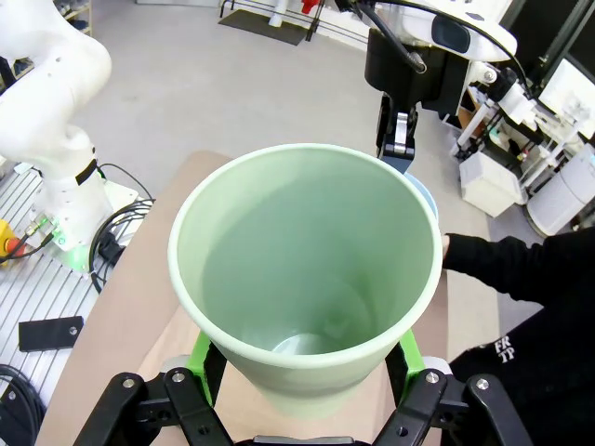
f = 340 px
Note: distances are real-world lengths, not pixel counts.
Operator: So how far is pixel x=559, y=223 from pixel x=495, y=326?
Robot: 1.28 meters.
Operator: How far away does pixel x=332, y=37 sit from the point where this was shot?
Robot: 3.33 meters.
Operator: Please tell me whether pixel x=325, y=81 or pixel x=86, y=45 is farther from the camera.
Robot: Pixel x=325, y=81.
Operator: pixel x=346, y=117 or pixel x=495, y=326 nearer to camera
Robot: Pixel x=495, y=326.
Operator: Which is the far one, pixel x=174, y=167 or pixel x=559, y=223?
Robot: Pixel x=559, y=223.
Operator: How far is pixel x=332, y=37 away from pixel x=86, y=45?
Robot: 3.55 meters.
